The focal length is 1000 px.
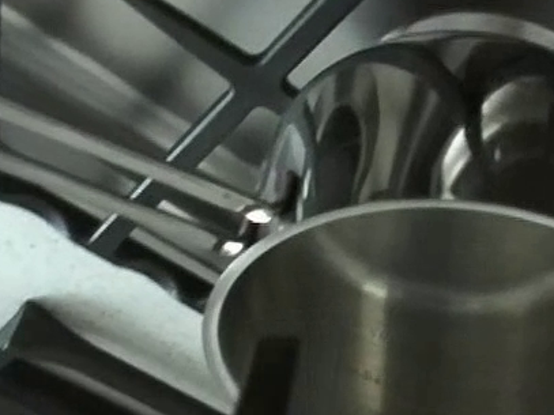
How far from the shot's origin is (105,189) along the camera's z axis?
0.480m

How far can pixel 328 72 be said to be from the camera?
0.372 m

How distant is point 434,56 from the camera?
0.348 metres

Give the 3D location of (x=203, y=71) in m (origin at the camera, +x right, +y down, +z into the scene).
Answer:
(-0.032, -0.061, 0.461)

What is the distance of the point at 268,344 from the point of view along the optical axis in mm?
151

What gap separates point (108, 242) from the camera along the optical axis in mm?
497

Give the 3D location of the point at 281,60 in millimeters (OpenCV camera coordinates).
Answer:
(2, -57, 396)

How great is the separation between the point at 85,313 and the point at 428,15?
10.77 inches

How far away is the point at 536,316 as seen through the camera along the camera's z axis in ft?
1.337

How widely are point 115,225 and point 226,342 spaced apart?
155mm

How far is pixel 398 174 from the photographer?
309 millimetres

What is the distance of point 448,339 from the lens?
0.421 m

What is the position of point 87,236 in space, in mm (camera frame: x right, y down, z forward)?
(-91, 14, 497)

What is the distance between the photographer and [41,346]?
0.598m

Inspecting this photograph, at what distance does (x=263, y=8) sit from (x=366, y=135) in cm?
16.3
